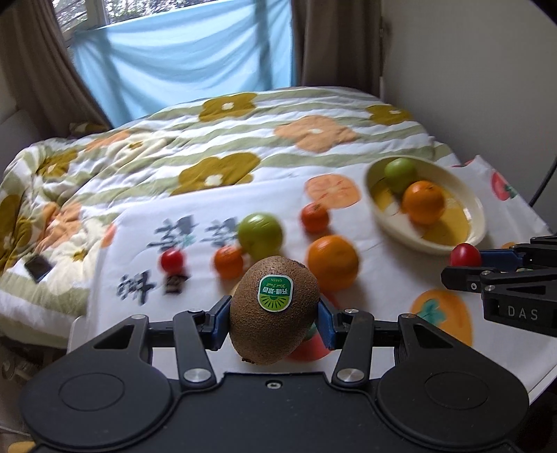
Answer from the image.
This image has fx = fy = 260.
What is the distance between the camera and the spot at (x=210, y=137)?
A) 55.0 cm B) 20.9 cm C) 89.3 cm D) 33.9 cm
C) 89.3 cm
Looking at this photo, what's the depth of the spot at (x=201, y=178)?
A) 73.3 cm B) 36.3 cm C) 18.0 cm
A) 73.3 cm
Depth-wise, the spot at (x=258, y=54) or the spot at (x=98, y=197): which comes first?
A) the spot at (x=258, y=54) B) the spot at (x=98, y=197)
B) the spot at (x=98, y=197)
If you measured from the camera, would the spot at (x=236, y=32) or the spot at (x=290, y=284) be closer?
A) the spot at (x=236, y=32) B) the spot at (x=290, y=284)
B) the spot at (x=290, y=284)
